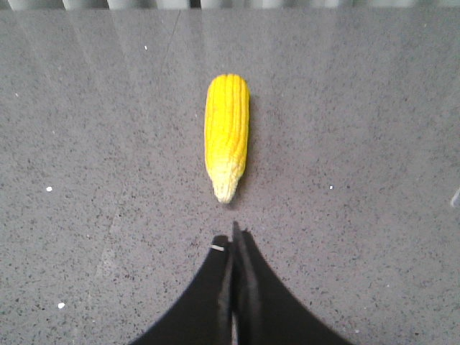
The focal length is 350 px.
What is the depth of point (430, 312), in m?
0.285
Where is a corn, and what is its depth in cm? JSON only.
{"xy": [227, 102], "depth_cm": 39.8}
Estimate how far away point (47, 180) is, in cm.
38.7
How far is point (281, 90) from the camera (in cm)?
48.2
